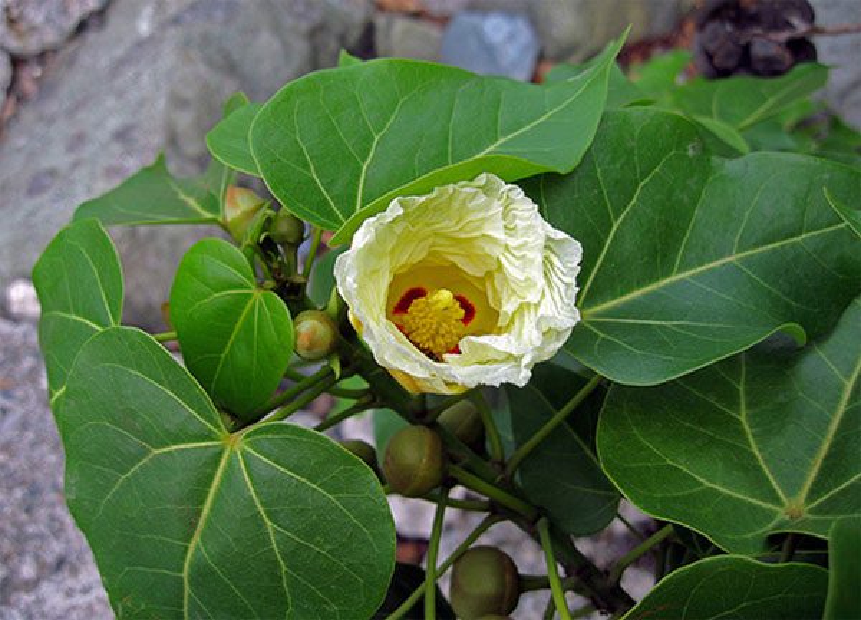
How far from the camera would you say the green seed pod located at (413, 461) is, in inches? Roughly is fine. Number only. 15
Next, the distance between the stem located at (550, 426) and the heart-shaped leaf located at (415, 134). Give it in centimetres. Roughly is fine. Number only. 9
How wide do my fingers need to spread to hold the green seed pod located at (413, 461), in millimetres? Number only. 19
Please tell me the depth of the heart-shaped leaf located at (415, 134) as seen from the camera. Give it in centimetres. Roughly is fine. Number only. 39
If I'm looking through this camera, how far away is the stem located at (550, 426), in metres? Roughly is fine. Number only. 0.41
